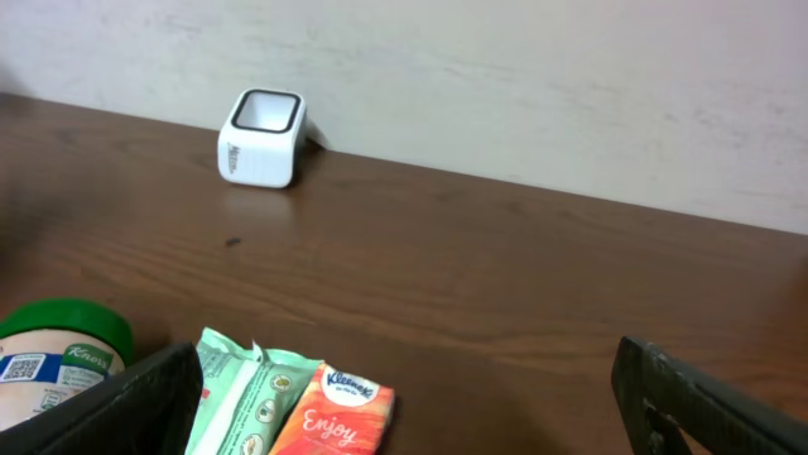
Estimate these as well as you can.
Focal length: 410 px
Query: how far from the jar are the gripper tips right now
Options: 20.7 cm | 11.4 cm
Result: 20.7 cm
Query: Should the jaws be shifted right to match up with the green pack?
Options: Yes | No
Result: No
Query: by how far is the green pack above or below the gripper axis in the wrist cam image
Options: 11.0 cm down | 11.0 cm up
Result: 11.0 cm down
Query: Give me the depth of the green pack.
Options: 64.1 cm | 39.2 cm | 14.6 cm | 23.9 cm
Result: 23.9 cm
